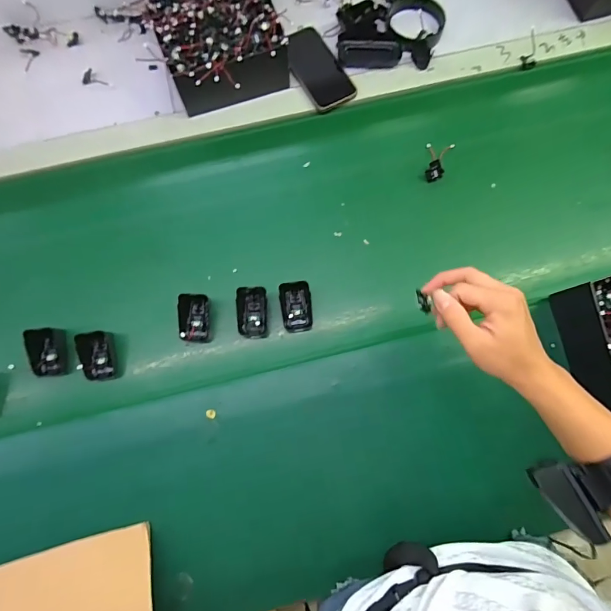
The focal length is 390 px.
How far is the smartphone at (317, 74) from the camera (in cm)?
66.7
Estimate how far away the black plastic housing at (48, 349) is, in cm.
55.0
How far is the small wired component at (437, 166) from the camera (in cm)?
62.6
